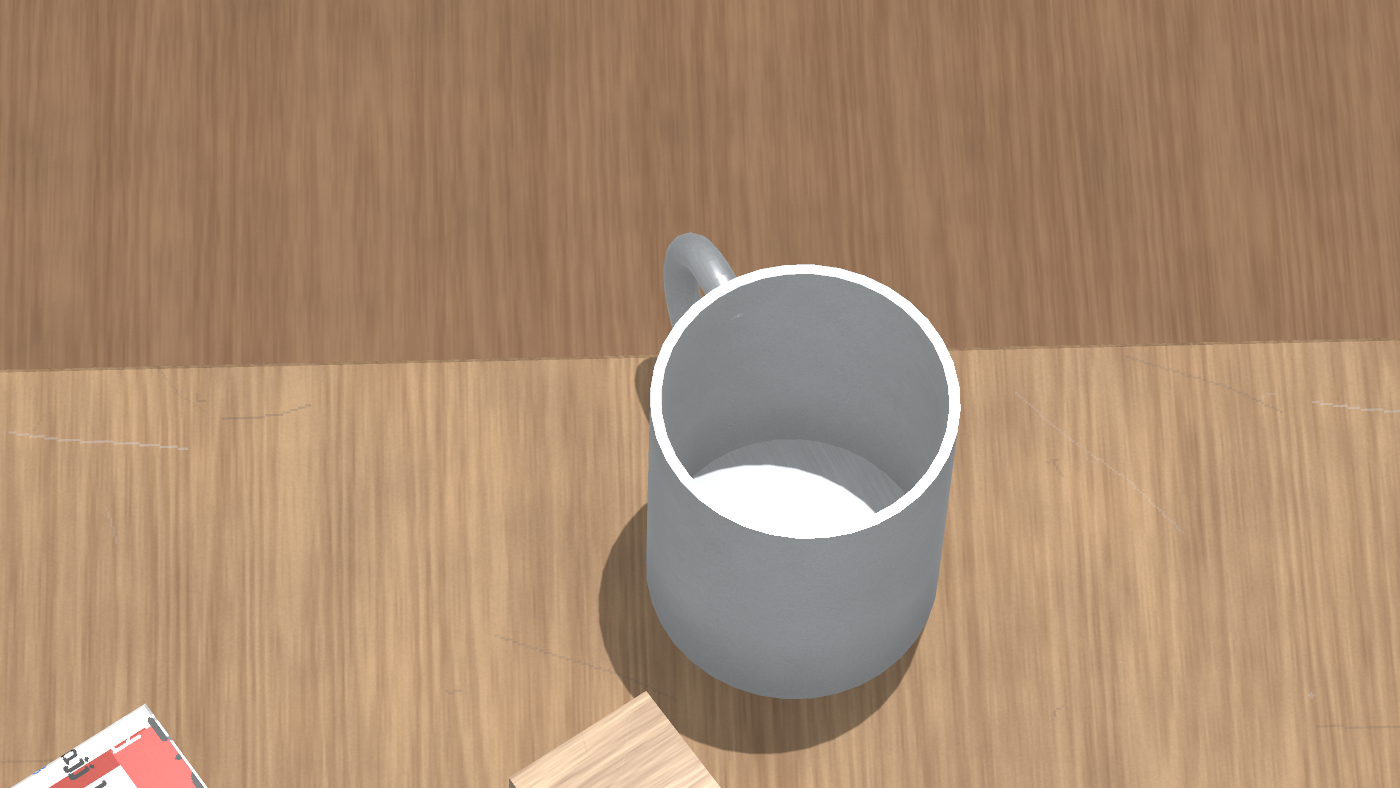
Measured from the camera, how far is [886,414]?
1.574m

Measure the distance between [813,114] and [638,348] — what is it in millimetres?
149

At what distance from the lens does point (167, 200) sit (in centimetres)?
256.4

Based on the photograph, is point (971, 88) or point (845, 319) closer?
point (845, 319)

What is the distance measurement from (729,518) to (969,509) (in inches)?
5.38

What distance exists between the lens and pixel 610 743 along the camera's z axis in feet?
4.975

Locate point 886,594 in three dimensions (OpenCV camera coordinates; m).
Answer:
(0.052, 0.055, 1.531)

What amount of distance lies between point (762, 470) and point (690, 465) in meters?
0.023

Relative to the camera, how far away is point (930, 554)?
154.0 centimetres

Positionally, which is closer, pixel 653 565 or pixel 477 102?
pixel 653 565

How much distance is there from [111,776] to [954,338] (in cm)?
121.5

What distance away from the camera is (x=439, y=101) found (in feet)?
8.503

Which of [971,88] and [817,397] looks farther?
[971,88]

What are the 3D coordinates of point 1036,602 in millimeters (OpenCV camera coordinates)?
(97, 60, 1590)

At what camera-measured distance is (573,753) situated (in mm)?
1515

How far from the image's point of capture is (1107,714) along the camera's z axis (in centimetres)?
157.4

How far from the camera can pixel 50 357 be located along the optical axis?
99.37 inches

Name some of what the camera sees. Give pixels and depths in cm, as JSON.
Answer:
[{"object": "mug", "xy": [795, 448], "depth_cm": 160.7}]
